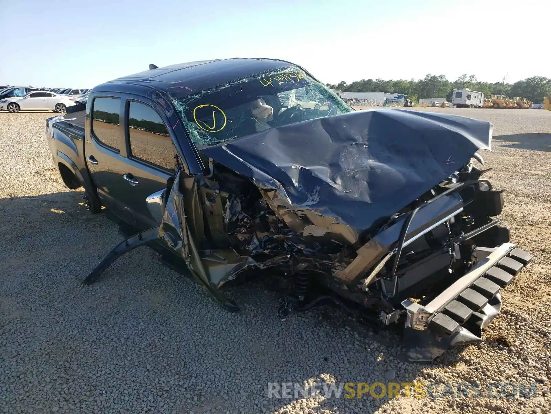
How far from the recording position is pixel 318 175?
2.46m

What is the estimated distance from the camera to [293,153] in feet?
8.57

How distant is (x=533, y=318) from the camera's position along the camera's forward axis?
292 centimetres

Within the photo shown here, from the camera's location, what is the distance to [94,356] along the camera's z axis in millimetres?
2773

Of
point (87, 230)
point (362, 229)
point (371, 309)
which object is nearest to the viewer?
point (362, 229)

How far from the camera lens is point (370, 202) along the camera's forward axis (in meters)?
2.33

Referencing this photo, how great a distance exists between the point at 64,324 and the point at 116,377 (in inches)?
36.1

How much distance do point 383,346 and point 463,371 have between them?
20.6 inches

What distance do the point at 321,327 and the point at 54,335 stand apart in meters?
2.13

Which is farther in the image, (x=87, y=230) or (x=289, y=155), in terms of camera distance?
(x=87, y=230)

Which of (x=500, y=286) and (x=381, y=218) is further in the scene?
(x=500, y=286)

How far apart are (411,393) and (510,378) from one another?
0.66 meters

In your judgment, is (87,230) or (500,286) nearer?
(500,286)

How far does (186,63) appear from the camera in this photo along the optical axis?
14.6 ft

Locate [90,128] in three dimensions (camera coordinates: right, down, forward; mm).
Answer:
(-2216, -936, 4488)

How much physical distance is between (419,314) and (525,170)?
7.16 m

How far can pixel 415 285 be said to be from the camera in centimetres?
266

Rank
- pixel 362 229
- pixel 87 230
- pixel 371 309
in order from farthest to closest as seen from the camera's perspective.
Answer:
pixel 87 230
pixel 371 309
pixel 362 229

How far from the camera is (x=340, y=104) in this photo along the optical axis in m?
4.08

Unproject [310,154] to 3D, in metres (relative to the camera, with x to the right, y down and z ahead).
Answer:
(0.24, -0.37, 2.62)

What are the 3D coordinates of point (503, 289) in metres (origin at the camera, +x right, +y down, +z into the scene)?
(2.04, 0.73, 3.36)

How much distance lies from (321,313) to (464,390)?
1135 mm

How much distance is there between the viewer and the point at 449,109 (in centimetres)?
3938
